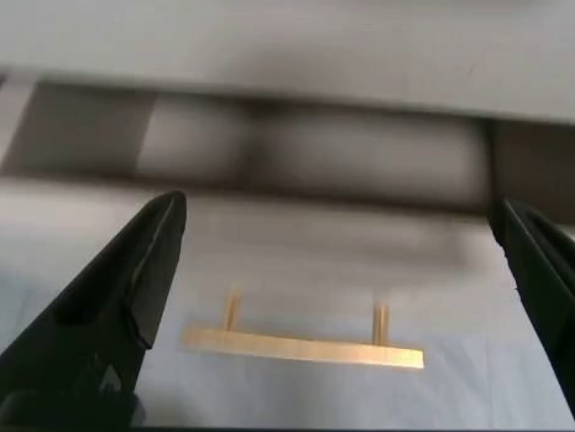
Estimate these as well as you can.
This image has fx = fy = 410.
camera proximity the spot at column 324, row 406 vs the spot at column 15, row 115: The spot at column 15, row 115.
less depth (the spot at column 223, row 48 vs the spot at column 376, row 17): The spot at column 376, row 17.
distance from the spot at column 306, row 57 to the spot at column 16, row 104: 16.8 centimetres.
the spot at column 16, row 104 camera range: 22.5 centimetres.
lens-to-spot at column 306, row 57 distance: 15.5 centimetres.
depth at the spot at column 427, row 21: 13.1 centimetres.
